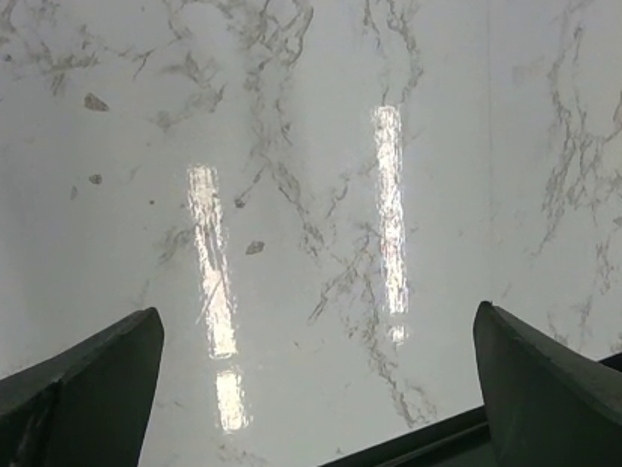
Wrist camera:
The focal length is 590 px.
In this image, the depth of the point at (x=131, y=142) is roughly 10.9 inches.
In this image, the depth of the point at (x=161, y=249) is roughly 11.4 inches.
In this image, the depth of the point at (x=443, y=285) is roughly 14.8 inches.
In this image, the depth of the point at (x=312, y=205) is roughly 12.8 inches.
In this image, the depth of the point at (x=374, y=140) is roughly 13.3 inches.
